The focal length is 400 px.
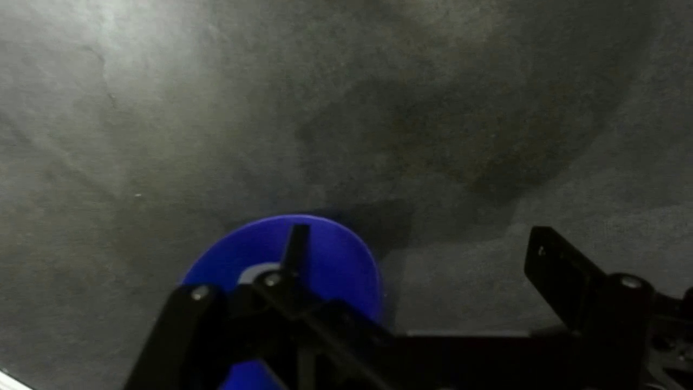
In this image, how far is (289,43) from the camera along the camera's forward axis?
0.456ft

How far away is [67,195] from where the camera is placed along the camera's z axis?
0.168m

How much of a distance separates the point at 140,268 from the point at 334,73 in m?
0.136

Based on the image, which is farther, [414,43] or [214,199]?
[214,199]

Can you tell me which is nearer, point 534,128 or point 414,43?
point 414,43

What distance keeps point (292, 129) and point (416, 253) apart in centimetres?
9.2

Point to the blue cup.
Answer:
(340, 271)

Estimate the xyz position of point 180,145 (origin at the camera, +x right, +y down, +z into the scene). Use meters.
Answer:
(-0.067, -0.020, 0.159)

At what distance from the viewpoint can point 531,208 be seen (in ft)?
0.630

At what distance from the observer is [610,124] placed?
0.169 meters

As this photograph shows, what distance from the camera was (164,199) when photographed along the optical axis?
173 mm

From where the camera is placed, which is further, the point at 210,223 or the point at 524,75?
the point at 210,223

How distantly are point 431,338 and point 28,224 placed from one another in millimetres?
183

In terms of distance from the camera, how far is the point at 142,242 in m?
0.186

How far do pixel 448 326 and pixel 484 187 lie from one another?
0.100 metres

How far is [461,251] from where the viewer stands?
0.672ft

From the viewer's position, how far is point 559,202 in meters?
0.192

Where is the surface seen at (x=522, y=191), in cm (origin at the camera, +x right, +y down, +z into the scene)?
(8.2, -0.2, 18.6)
